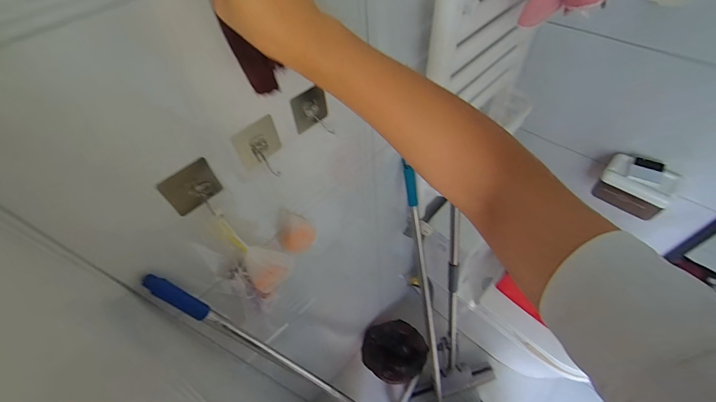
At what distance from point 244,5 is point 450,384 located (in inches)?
60.20

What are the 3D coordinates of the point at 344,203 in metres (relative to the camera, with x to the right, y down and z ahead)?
(-0.065, 0.012, 1.545)

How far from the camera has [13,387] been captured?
455 millimetres

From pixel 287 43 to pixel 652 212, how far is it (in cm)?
129.8

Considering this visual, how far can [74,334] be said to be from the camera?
1.778 feet

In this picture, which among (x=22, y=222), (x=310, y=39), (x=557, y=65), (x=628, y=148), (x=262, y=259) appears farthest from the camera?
(x=628, y=148)

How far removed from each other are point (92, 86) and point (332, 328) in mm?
1386

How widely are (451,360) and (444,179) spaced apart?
1.200 meters

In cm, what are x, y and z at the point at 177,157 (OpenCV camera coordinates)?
(-22.8, -5.5, 40.7)

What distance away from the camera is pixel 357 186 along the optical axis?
1.503 meters

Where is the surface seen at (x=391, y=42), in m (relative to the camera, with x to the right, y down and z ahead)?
(0.069, -0.324, 0.658)

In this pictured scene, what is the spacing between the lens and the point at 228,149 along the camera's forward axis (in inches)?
17.00

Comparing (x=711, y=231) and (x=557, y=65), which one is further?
(x=711, y=231)

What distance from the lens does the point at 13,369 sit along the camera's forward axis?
0.462 meters

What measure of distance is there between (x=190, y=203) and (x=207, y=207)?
1.12 inches

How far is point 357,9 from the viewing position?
46.5 centimetres

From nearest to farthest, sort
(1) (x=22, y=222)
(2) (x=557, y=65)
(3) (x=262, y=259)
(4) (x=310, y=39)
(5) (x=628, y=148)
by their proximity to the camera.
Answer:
(4) (x=310, y=39) → (1) (x=22, y=222) → (3) (x=262, y=259) → (2) (x=557, y=65) → (5) (x=628, y=148)

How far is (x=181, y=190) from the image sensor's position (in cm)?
40.2

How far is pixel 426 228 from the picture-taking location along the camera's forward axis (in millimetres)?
1065

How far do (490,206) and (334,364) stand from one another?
1381 mm

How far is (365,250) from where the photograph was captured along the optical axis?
5.221ft

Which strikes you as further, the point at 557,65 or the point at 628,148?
the point at 628,148
